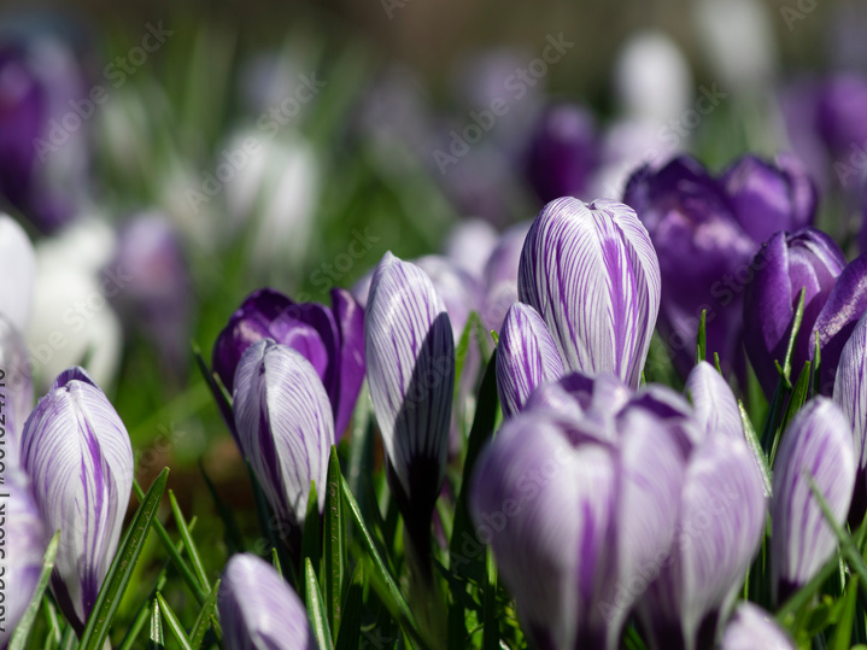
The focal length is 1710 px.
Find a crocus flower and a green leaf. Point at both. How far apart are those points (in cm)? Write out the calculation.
Crocus flower: at (410, 382), depth ≈ 29.1 cm
Green leaf: at (334, 540), depth ≈ 28.1 cm
Offset in the image plane ≈ 2.8 cm
Depth offset = 29.1 - 28.1 = 1.0 cm
Total distance = sqrt(offset in the image plane^2 + depth offset^2) = sqrt(2.8^2 + 1.0^2) = 3.0 cm
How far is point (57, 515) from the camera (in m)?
0.276
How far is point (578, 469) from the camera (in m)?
0.228
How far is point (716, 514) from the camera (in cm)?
23.6
